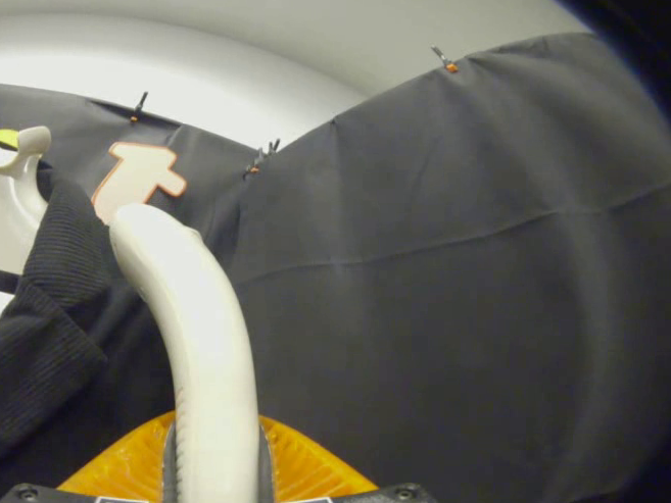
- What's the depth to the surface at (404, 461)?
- About 29.6cm
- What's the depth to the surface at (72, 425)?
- About 10.1cm
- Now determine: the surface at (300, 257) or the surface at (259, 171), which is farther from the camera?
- The surface at (259, 171)
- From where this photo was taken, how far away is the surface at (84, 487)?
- About 4.7cm
